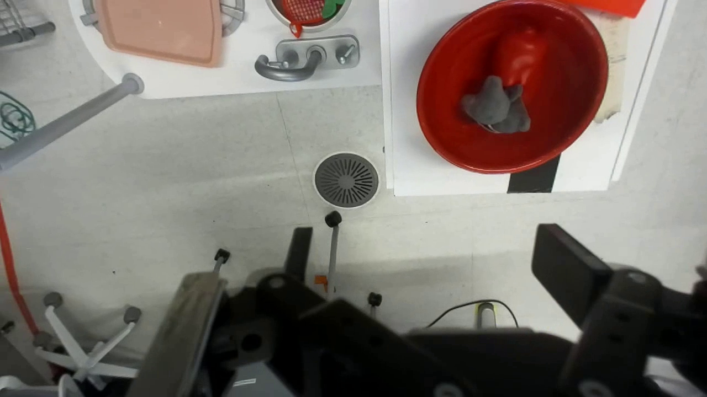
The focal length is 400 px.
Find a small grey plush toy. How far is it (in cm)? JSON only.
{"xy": [494, 108], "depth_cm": 38.2}
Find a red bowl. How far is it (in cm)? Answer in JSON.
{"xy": [565, 87], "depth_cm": 37.7}
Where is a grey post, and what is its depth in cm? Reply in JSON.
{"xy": [131, 86], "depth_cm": 82.6}
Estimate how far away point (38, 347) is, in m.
2.16
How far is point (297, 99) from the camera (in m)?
1.33
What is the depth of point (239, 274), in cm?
180.7
